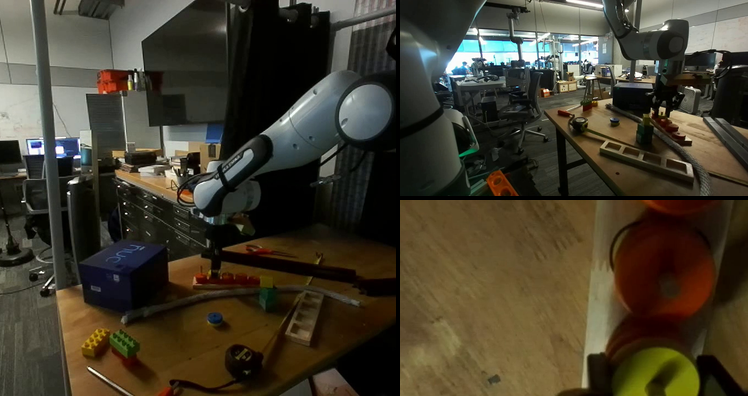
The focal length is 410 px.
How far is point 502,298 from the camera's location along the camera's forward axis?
0.189 meters

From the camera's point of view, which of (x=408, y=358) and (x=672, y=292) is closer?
(x=672, y=292)

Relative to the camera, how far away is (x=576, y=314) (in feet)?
0.627

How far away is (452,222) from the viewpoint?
178mm

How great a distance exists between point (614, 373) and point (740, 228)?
0.281ft

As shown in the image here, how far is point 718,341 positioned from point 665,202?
0.085 m

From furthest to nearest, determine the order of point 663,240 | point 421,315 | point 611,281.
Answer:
point 421,315
point 611,281
point 663,240

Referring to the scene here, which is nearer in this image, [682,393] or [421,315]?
[682,393]

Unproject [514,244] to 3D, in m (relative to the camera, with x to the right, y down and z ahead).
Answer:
(-0.026, -0.023, 0.181)

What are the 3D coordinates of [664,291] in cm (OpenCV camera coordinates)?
(3.3, -0.2, 15.1)

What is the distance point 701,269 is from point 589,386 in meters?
0.058

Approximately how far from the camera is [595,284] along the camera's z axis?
18.0cm

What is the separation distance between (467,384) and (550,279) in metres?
0.069

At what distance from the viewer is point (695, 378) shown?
0.494 feet

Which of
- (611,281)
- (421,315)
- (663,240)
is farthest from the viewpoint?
(421,315)

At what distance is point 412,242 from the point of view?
18.1 centimetres

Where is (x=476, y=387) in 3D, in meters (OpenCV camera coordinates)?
(-0.049, 0.045, 0.205)

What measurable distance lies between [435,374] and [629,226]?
0.118 metres

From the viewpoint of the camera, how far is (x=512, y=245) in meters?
0.181

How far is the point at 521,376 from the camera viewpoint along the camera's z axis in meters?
0.202

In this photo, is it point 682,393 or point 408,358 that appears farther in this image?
point 408,358

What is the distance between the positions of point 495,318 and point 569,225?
55 millimetres

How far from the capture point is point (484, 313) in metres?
0.192
